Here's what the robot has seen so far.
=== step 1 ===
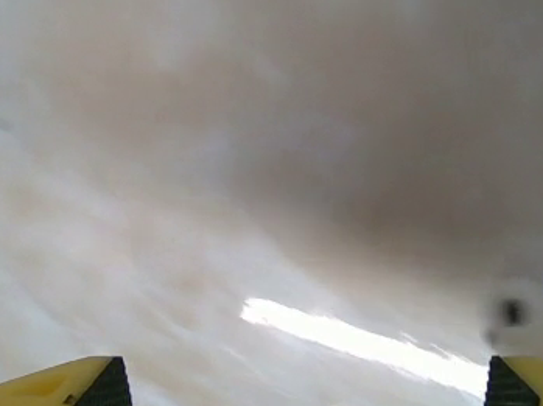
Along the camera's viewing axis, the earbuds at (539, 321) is 12 centimetres out.
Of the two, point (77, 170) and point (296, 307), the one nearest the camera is point (296, 307).
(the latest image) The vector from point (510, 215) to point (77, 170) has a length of 11 centimetres.
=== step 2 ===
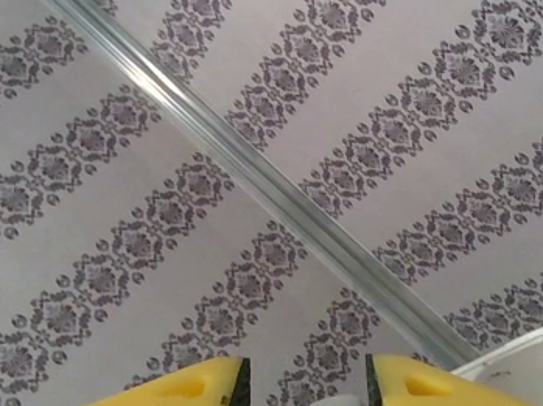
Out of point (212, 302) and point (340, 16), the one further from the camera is point (212, 302).
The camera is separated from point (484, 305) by 78 centimetres.
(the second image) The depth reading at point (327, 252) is 84 centimetres.
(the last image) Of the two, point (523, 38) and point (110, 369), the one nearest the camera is point (523, 38).
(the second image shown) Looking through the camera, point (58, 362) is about 67 centimetres away.
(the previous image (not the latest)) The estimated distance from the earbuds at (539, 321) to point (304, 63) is 7 centimetres.
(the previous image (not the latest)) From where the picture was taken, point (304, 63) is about 13 centimetres away.
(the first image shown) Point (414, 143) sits 12 centimetres from the camera.
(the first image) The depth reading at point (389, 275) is 13 centimetres.
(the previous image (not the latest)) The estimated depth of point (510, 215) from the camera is 11 centimetres.
